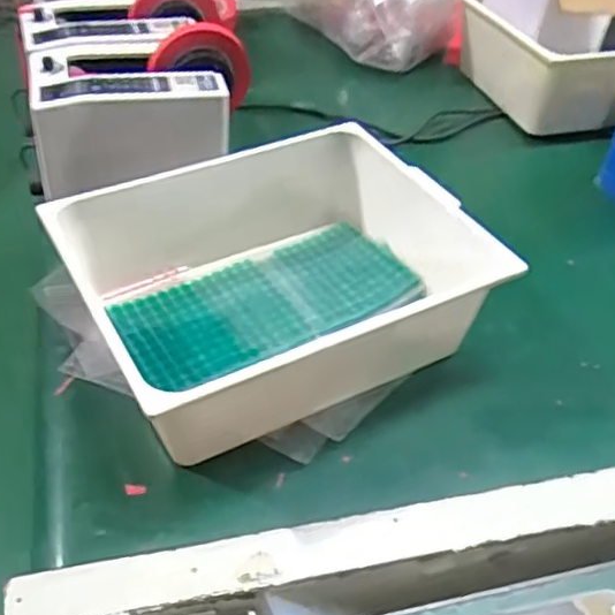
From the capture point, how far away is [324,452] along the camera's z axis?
608 millimetres

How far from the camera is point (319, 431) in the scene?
2.029 ft

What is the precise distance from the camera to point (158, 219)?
73.2cm

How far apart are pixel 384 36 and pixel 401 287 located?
525 mm

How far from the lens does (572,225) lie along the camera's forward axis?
909 mm

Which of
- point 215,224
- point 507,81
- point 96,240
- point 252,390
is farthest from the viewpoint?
point 507,81

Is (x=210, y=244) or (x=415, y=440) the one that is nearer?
(x=415, y=440)

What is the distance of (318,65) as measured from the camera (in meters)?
1.153

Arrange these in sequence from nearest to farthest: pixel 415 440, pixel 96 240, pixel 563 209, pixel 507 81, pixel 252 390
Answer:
pixel 252 390, pixel 415 440, pixel 96 240, pixel 563 209, pixel 507 81

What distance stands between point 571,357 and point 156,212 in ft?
1.460

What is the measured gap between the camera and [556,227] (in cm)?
90.5

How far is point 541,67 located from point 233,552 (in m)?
0.781

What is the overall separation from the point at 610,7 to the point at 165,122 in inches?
24.99

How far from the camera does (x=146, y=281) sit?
73.4 centimetres

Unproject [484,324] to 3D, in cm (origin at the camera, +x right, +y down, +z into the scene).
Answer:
(17.9, 1.8, 72.0)

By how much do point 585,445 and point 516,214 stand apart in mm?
378

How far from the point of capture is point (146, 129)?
0.810 meters

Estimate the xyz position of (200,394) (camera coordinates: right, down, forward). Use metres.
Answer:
(-0.078, 0.064, 0.504)

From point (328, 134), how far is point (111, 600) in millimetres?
512

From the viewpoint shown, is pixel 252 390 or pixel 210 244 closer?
pixel 252 390

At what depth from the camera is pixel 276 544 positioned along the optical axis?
1.764 feet

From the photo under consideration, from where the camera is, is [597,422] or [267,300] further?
[267,300]

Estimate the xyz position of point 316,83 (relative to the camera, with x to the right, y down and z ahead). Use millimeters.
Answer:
(12, -349, 1131)
